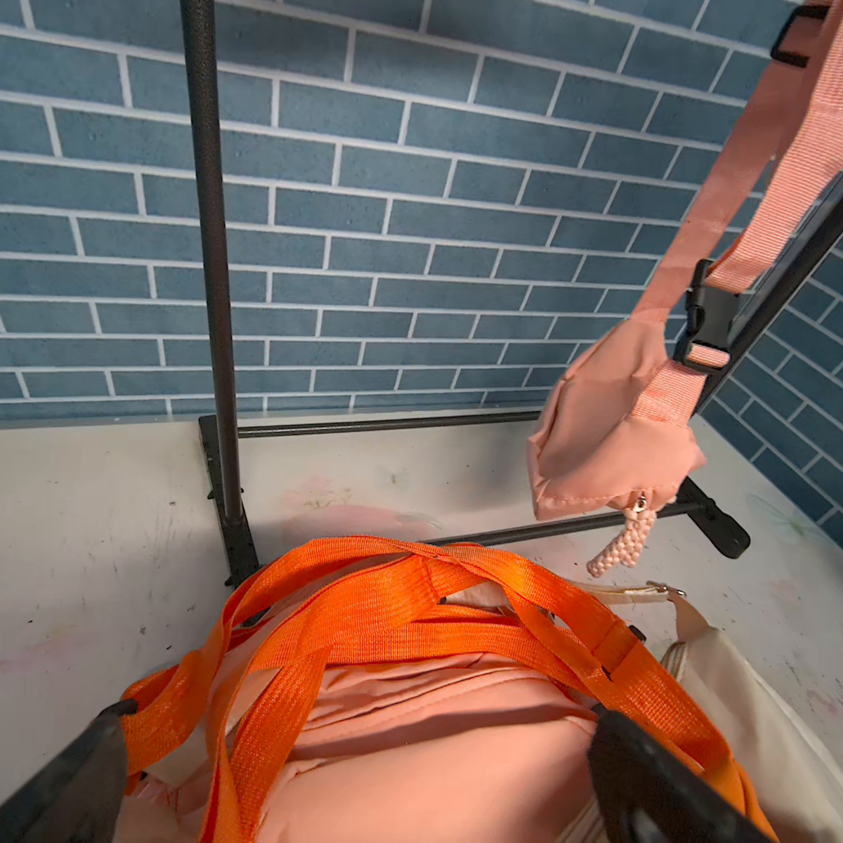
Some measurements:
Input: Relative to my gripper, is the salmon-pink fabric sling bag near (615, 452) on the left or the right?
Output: The answer is right.
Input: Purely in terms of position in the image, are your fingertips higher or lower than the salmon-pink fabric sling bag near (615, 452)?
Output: In the image, the fingertips appear lower than the salmon-pink fabric sling bag near (615, 452).
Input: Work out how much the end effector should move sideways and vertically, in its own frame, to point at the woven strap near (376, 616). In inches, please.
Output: To center the woven strap near (376, 616) on the tool axis, the gripper moves 0.4 in to the right and 5.5 in down.
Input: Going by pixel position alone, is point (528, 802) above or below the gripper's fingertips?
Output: In the frame, point (528, 802) is below the gripper's fingertips.
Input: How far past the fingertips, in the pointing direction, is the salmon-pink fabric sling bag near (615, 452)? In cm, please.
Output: Something like 28.1 cm.
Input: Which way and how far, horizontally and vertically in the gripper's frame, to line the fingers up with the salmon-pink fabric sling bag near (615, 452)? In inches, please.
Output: Move the gripper 8.2 in to the right and 3.4 in down.
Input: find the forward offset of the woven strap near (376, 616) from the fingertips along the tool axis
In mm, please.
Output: 165 mm forward.
